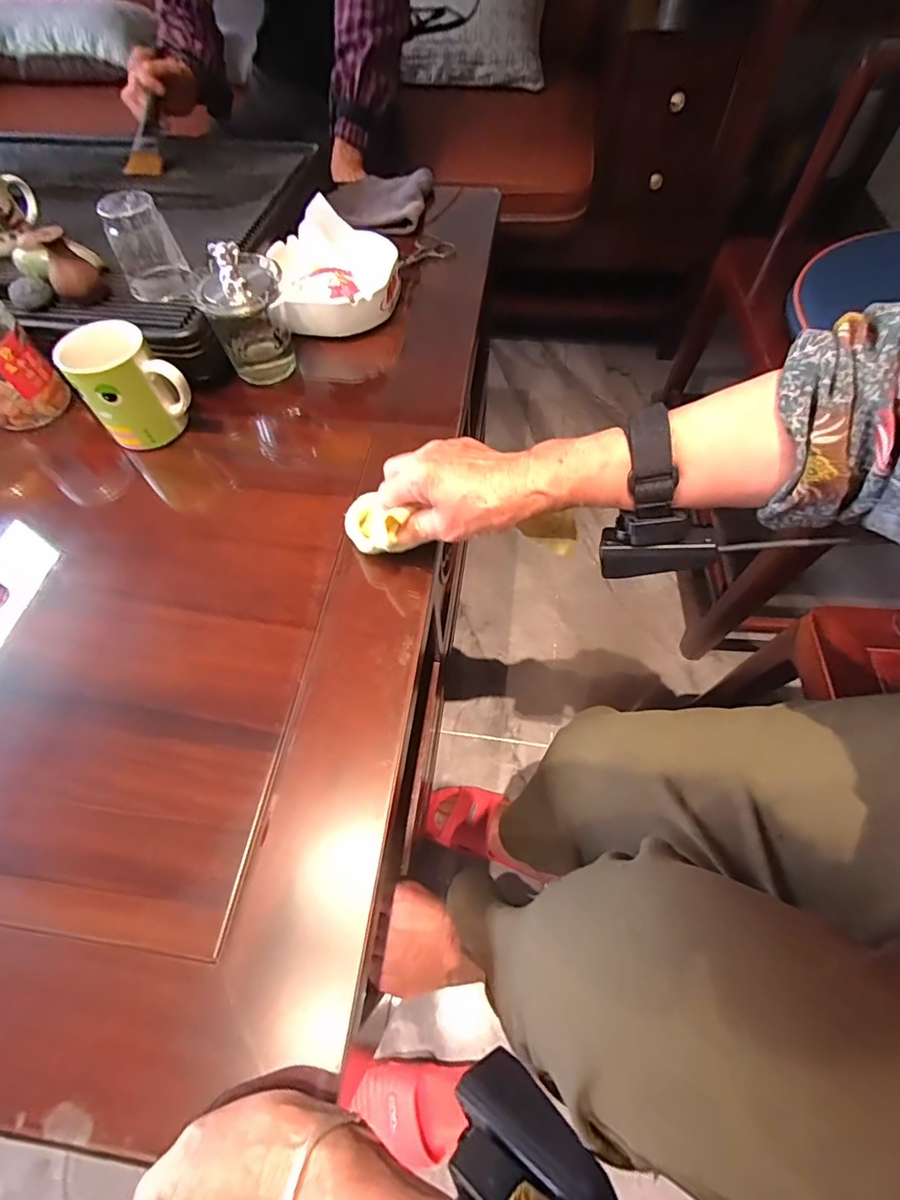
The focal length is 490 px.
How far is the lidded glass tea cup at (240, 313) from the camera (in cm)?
50.0
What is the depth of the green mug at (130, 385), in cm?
46.3
